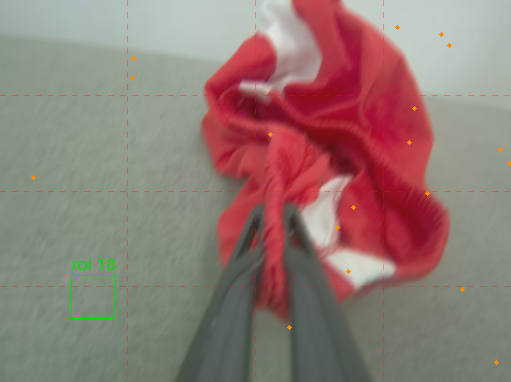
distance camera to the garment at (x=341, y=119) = 17 cm
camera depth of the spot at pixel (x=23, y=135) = 20 cm
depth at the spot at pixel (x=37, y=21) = 44 cm
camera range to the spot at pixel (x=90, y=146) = 20 cm
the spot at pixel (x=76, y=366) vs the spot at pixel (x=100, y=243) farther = the spot at pixel (x=100, y=243)
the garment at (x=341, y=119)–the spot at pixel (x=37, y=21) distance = 50 cm
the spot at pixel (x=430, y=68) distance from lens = 58 cm
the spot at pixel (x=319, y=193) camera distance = 14 cm
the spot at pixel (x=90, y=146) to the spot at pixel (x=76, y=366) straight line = 13 cm
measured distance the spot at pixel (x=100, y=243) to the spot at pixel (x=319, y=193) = 11 cm
